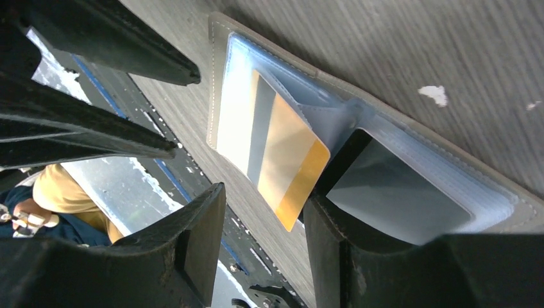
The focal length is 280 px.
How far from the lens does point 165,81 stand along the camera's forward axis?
13.6 centimetres

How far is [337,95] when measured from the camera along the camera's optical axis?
11.8 centimetres

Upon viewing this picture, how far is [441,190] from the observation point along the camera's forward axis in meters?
0.113

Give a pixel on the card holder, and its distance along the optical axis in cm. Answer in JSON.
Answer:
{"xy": [398, 192], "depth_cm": 12.8}

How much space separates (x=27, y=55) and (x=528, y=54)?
0.195 metres

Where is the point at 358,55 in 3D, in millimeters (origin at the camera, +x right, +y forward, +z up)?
(36, 109, 40)

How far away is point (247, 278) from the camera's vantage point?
1.084 ft

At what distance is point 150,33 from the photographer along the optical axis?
0.115 meters

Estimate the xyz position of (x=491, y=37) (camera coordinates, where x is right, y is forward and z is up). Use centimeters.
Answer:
(6.7, 8.3, 3.6)

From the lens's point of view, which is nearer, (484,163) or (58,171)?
(484,163)

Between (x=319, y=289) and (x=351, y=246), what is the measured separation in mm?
48

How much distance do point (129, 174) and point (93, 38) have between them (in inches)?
11.09

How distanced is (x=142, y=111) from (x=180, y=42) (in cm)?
10.5

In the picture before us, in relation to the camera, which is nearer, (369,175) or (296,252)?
(369,175)

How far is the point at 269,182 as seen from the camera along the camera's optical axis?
154 mm

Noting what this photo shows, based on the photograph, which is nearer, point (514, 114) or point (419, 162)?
point (514, 114)

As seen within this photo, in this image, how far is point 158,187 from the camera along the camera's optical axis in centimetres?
32.6

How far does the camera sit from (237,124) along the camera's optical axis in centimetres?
15.7
